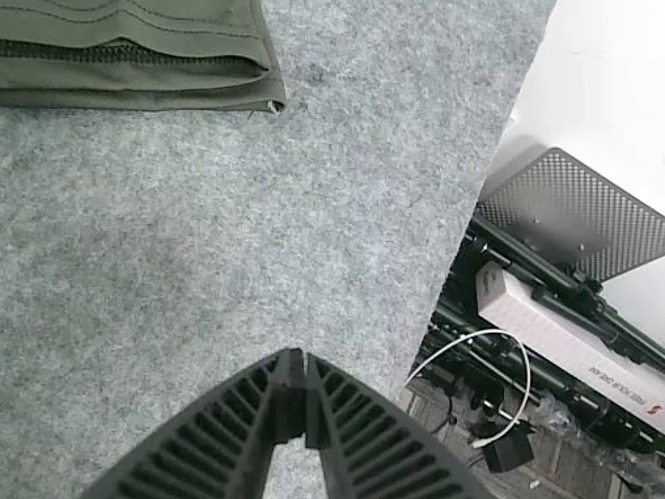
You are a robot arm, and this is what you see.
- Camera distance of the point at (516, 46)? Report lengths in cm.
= 32.5
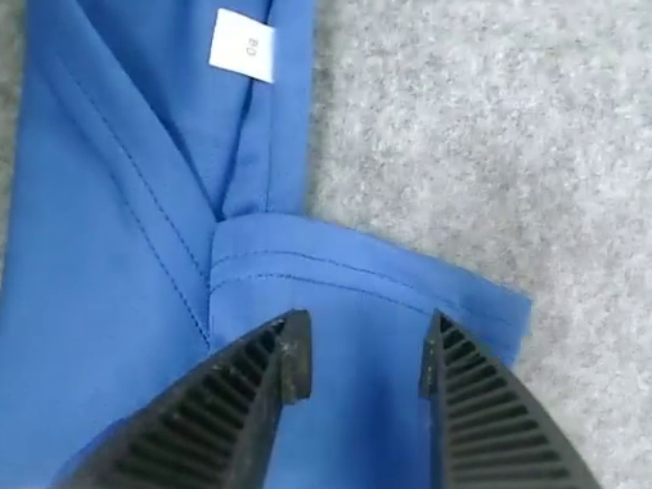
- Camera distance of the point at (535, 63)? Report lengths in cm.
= 18.8
